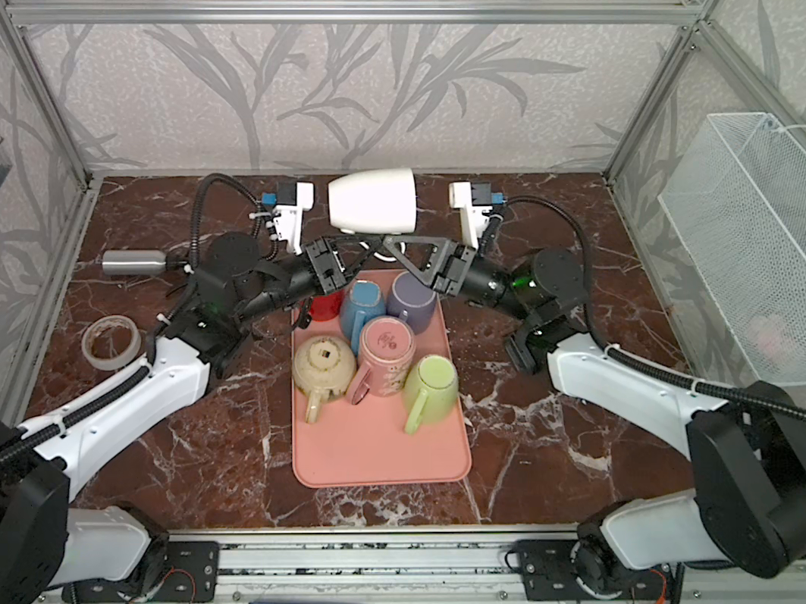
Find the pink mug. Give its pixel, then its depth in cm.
(387, 339), 85.6 cm
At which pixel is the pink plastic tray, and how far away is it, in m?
(434, 341), 0.982 m
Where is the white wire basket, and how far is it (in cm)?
(769, 280), 81.7 cm
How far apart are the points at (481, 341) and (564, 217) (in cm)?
33.1
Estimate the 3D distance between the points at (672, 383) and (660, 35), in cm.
77.5
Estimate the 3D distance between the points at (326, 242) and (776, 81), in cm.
74.6
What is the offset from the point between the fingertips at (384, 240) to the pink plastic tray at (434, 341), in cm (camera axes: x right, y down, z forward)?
11.7, 18.6, 27.6
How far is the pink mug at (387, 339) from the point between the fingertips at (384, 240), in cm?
21.8
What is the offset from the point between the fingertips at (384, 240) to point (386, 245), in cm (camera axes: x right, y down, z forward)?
0.1, 0.6, -0.9
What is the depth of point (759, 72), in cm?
87.3
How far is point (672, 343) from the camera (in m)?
0.978
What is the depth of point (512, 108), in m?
1.168
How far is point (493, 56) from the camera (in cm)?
106.8
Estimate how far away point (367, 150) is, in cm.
124.8
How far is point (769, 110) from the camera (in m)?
0.810
